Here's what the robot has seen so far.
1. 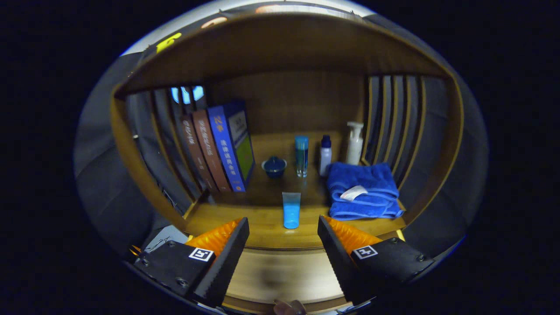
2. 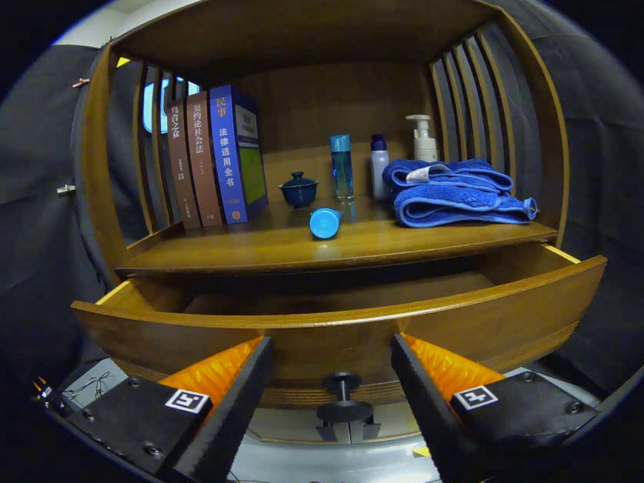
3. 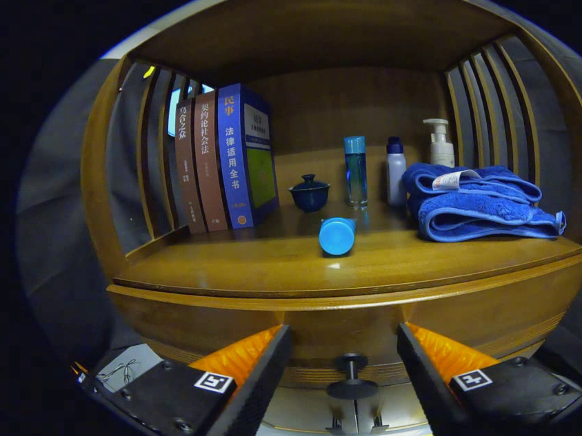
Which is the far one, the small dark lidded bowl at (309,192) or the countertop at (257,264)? The small dark lidded bowl.
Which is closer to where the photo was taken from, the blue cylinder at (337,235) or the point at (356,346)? The point at (356,346).
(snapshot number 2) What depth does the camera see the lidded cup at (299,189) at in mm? Around 428 mm.
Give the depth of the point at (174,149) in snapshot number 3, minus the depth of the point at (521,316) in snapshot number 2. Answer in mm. 207 mm.
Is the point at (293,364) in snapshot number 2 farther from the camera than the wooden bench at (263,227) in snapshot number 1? No.
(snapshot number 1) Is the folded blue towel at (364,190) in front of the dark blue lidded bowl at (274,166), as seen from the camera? Yes.
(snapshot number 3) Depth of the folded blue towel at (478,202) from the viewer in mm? Around 154 mm.
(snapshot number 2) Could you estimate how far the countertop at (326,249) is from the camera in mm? Around 242 mm.
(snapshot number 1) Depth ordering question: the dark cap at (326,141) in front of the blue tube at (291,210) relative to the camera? No.
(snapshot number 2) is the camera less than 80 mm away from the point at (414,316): No.
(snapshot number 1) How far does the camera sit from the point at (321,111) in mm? Around 418 mm.
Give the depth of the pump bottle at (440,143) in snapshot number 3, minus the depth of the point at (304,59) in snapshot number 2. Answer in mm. -77 mm.
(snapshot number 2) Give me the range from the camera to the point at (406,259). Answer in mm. Around 212 mm.
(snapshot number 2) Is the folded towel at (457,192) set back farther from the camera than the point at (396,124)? No.
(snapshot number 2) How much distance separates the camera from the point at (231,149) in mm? Around 358 mm.
